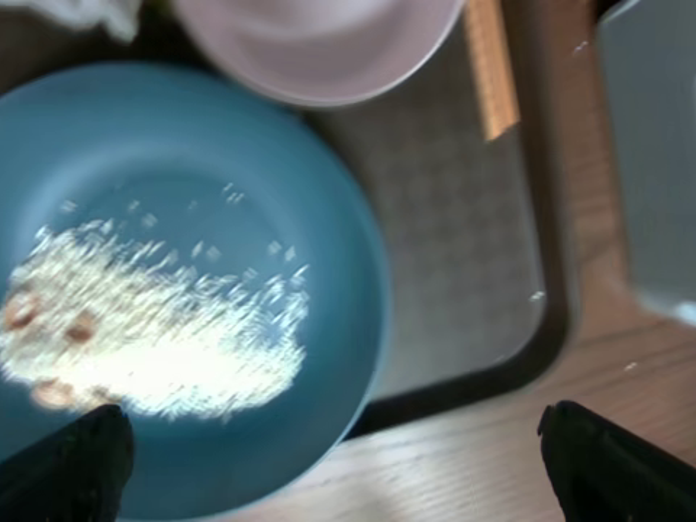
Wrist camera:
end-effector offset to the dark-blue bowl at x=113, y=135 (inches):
left by 4.1 / up by 1.1 / forward by 6.1
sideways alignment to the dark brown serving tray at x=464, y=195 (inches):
right by 2.7
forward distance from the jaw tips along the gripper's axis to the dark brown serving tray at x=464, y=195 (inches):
6.6
